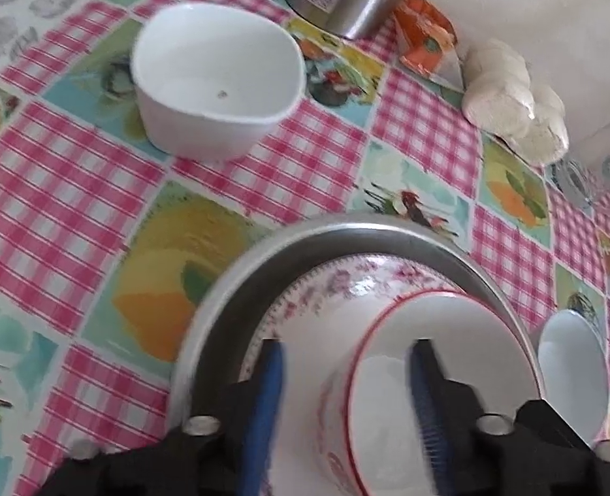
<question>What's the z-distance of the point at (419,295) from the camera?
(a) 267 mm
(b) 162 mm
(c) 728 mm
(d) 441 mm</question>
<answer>b</answer>
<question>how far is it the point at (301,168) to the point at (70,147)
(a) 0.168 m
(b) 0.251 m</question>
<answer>a</answer>
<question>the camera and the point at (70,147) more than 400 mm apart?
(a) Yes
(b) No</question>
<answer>b</answer>
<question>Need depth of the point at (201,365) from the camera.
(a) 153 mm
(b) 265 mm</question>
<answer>a</answer>
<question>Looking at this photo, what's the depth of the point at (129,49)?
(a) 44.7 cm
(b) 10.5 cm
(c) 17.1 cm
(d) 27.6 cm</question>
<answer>d</answer>
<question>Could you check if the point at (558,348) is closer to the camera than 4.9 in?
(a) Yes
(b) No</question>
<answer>b</answer>
